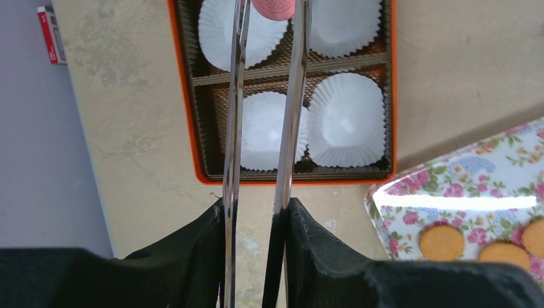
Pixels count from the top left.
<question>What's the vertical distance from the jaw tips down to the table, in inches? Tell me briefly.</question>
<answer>The drop is 6.8 inches.</answer>
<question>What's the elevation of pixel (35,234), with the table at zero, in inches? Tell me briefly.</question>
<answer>Its height is 2.6 inches.</answer>
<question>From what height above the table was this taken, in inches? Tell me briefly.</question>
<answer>The camera is at 12.0 inches.</answer>
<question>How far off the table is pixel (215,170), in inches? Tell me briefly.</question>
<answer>It's 1.5 inches up.</answer>
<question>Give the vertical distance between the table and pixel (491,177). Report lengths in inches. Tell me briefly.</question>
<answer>Its height is 0.0 inches.</answer>
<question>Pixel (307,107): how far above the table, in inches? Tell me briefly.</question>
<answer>It's 1.0 inches up.</answer>
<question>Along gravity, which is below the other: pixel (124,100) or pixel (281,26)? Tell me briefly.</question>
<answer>Pixel (124,100) is lower.</answer>
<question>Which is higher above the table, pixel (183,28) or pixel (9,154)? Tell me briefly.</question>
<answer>It's pixel (9,154).</answer>
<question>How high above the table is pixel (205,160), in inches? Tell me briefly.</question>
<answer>Its height is 1.8 inches.</answer>
